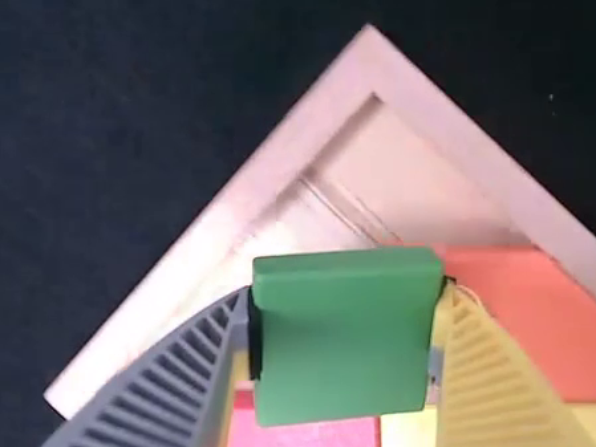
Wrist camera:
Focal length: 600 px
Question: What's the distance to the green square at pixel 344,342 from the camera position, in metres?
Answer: roughly 0.124 m

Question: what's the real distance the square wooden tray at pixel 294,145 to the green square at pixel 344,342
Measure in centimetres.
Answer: roughly 4.5 cm

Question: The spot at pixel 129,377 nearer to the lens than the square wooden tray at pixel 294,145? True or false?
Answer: true

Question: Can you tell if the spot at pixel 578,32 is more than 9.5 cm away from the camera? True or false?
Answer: true

